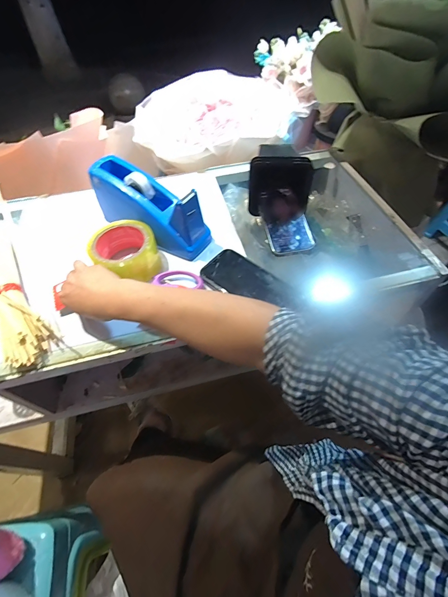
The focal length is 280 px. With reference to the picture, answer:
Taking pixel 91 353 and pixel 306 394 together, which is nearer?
pixel 306 394

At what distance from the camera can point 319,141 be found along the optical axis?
1.248 metres

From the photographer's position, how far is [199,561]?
0.406 m

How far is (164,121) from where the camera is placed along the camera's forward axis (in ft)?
2.790

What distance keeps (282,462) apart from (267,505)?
0.068m

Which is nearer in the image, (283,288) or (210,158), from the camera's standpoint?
(283,288)

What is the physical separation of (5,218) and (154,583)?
0.648 meters

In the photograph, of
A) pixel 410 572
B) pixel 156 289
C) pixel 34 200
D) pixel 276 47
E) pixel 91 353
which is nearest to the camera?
pixel 410 572

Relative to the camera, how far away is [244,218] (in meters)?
0.576

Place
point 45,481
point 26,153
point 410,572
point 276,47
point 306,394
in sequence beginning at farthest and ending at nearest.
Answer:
point 276,47 → point 45,481 → point 26,153 → point 306,394 → point 410,572

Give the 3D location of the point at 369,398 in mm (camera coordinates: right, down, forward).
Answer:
(107, 73, 209)

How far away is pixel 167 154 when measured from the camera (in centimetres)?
76.9

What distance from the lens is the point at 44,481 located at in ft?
3.153

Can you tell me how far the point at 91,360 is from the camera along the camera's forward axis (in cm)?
38.9

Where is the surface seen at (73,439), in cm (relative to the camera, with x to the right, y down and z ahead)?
(-52.3, 48.9, 100.6)

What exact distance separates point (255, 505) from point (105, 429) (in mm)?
792

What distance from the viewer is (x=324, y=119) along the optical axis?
1200 mm

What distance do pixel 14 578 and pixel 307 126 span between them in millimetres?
1633

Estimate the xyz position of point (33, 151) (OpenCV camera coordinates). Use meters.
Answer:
(-0.474, -0.367, 0.701)

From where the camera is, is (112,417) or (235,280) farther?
(112,417)

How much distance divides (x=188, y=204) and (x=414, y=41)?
0.423 metres

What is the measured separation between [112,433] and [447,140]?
1284mm

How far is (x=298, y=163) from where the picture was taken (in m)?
0.458
